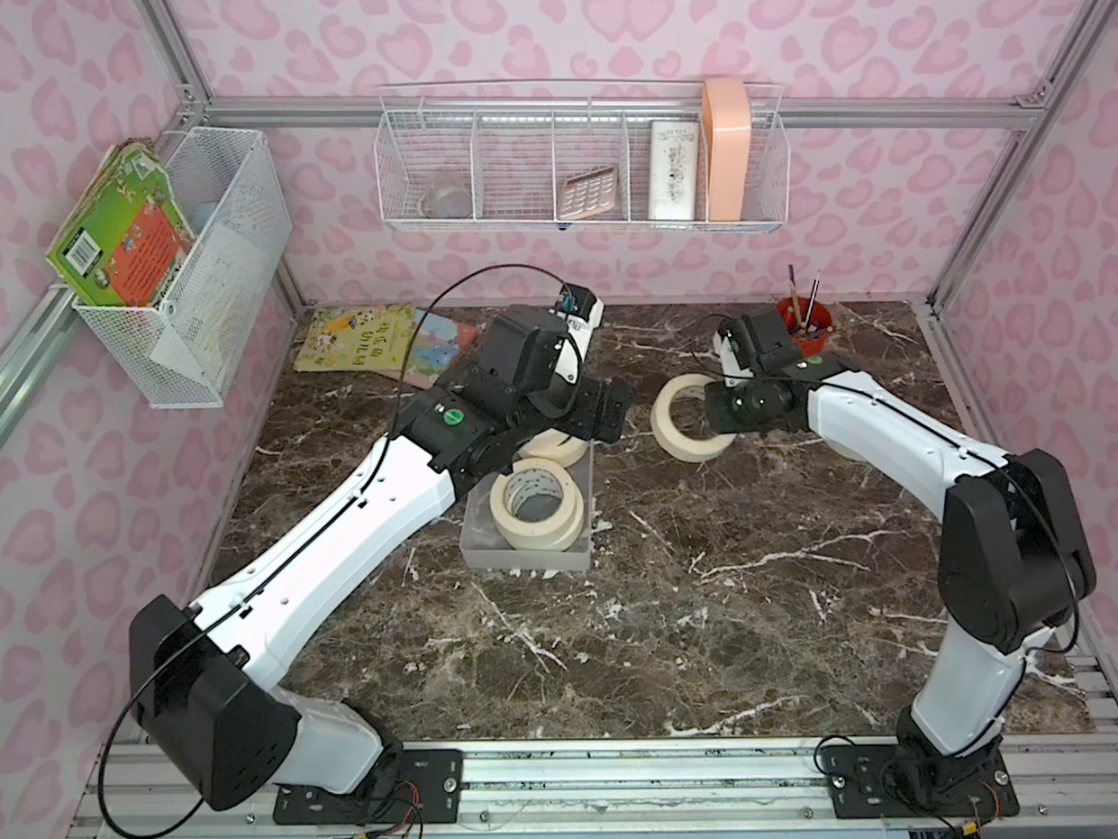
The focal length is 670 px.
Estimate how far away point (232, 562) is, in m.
0.932
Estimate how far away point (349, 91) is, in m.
0.967
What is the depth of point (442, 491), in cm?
50.6
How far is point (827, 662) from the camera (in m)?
0.837
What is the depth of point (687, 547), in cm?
93.4
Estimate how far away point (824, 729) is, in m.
0.788
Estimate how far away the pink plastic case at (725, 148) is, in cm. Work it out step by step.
Opposite edges: (725, 77), (725, 220)
Actual size ~ 18.2 cm
Size in the image = 220 - 77 = 143 px
Distance = focal length * actual size / size in the image = 670 * 18.2 / 143 = 85.3 cm
